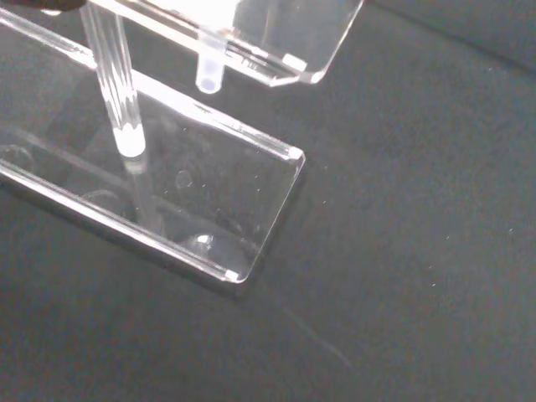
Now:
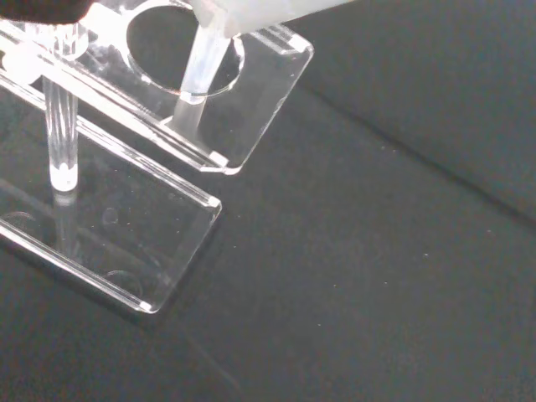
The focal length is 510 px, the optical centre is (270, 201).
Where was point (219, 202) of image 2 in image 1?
[301, 152]
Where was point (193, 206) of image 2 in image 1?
[273, 160]
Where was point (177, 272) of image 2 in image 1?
[263, 235]
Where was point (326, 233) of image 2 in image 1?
[430, 177]
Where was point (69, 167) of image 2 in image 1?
[134, 128]
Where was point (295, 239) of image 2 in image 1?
[393, 188]
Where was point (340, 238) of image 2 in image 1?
[448, 181]
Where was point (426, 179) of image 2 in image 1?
out of view
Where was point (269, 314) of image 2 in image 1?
[371, 275]
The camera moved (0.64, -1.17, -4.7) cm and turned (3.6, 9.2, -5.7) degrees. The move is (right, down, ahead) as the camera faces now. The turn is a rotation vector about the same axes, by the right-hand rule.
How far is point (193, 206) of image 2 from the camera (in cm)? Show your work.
In image 1: (273, 160)
Lens distortion: small
Without the rotation = (273, 160) rotated by (-3.6, -9.2, 5.7) degrees = (193, 188)
Shift in y = 188 - 206 = -18 px
Pixels from centre = 188 - 201 = -13 px
Depth = (focal length · move down - pixels from centre · move ahead) / shift = (510 · (-1.17) - (-13) · (-4.7)) / (-18) = (-596.7 - 61.1) / (-18) = -657.8 / (-18) = 36.5 cm
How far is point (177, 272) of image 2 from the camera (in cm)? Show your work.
In image 1: (263, 235)
Lens distortion: small
Without the rotation = (263, 235) rotated by (-3.6, -9.2, 5.7) degrees = (175, 263)
Shift in y = 263 - 272 = -9 px, too small to triangulate
Estimated depth ≈ 35.0 cm
